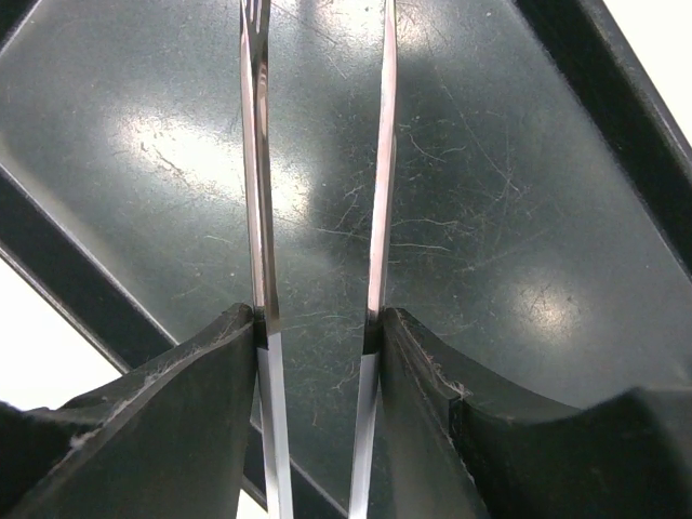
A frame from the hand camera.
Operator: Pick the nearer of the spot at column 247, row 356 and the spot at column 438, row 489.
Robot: the spot at column 438, row 489
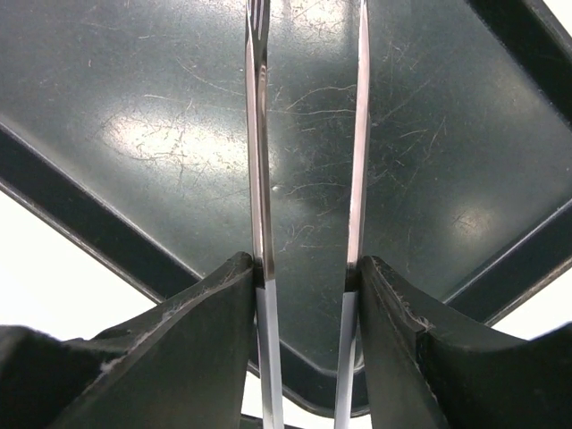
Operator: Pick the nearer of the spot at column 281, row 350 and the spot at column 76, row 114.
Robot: the spot at column 76, row 114
